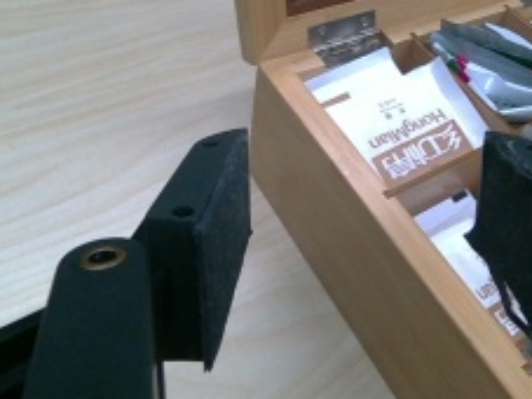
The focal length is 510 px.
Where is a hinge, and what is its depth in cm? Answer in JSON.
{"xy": [345, 38], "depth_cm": 23.6}
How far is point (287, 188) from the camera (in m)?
0.234
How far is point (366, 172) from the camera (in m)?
0.186
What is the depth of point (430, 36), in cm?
24.8
